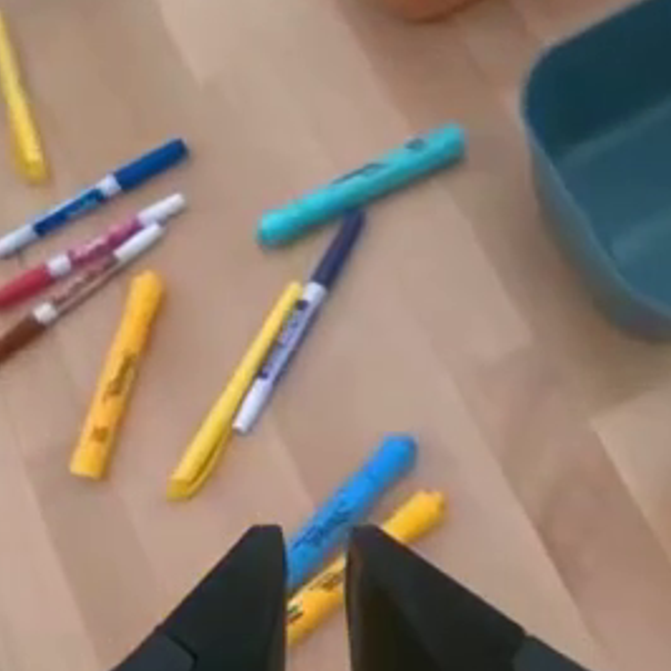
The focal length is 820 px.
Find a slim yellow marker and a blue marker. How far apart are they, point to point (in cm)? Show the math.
Slim yellow marker: pixel (87, 465), depth ≈ 44.5 cm
Blue marker: pixel (160, 160), depth ≈ 48.3 cm
Difference in the image plane ≈ 18.3 cm
Depth difference = 48.3 − 44.5 = 3.8 cm
Total distance = √(difference in the image plane² + depth difference²) = √(18.3² + 3.8²) = 18.7 cm
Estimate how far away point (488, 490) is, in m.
0.406
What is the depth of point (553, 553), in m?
0.392
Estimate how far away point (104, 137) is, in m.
0.506
